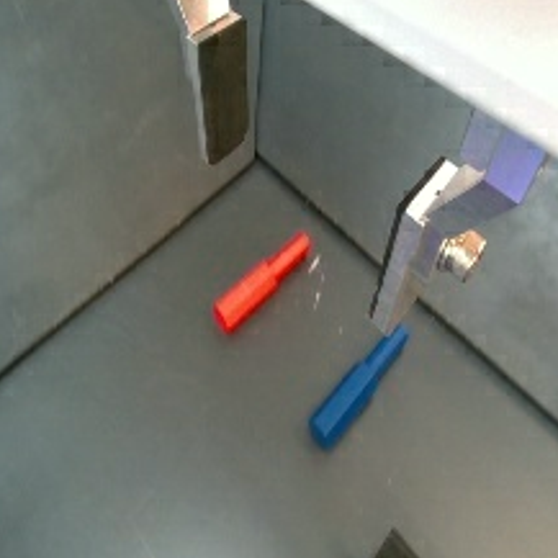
Q: hey which is further back, the spot at 158,248 or the spot at 348,366
A: The spot at 158,248.
Q: How far away does the red peg at 266,286 sit from the point where this was shot in inches? No need to be exact.
A: 14 in.
Q: Figure out the depth difference between the spot at 335,250 and the closer spot at 435,55
Give it in inches. No need to be exact.
A: 12 in.
Q: How far away does the spot at 158,338 sit from the point where this was shot in inches? No need to be exact.
A: 13 in.
Q: The spot at 114,176 is how far from the camera in inches? No need to be exact.
A: 14 in.
Q: The spot at 268,446 is how far from the camera in inches? No need to be exact.
A: 12 in.
Q: Estimate how far the spot at 158,248 lies from the spot at 348,366 in the physical scene. Give it in inches. No need to be exact.
A: 8 in.
